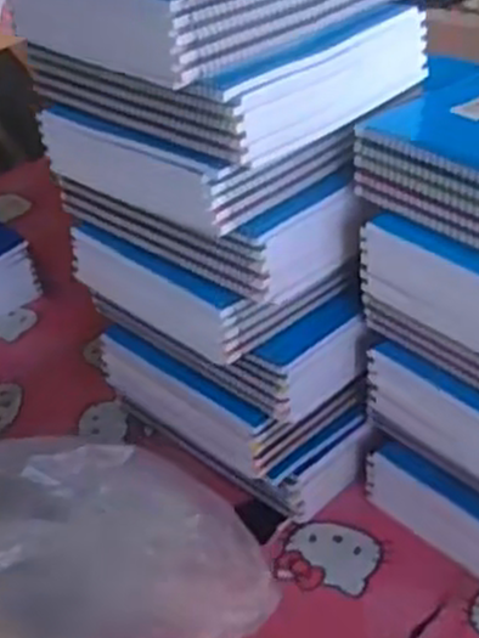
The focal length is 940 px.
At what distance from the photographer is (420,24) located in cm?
71.4

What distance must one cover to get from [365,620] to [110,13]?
507 mm

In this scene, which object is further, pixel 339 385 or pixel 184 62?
pixel 339 385

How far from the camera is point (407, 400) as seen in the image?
752 millimetres

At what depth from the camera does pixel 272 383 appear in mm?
748

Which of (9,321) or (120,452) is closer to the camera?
(120,452)

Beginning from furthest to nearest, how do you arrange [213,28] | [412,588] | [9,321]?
[9,321] > [412,588] > [213,28]

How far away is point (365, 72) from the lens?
0.687 meters

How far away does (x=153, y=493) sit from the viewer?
26.89 inches

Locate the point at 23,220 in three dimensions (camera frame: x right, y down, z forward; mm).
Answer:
(-315, -144, 1370)

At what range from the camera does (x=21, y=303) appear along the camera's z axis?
1163 mm

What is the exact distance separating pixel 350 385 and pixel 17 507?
0.293 meters

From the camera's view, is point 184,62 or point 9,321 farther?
point 9,321

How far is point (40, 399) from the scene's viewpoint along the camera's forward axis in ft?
3.374

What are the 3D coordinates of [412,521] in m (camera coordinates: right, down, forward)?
(0.146, 0.170, 0.813)

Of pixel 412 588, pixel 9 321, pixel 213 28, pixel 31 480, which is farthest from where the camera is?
pixel 9 321

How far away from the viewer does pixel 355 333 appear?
2.562ft

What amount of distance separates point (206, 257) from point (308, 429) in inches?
7.55

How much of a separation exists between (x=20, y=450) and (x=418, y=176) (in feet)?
1.162

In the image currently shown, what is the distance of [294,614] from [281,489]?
10.3 centimetres

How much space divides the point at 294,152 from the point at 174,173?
0.088m

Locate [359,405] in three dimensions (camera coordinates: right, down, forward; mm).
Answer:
(103, 74, 820)

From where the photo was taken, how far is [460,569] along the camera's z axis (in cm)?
78.4
